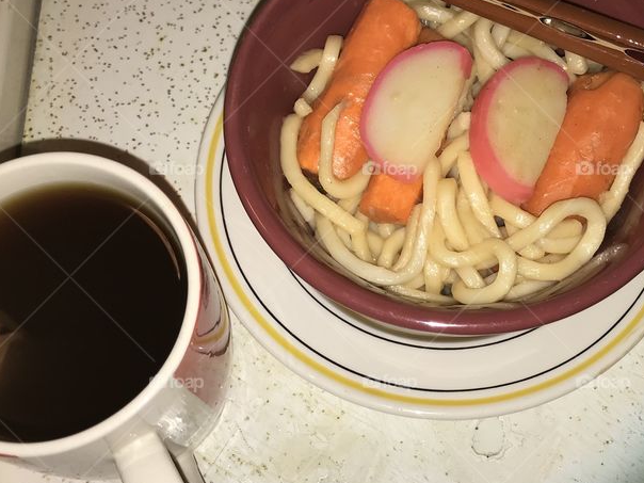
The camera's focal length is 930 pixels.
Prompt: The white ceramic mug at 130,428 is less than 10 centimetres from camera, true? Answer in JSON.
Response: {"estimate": false}

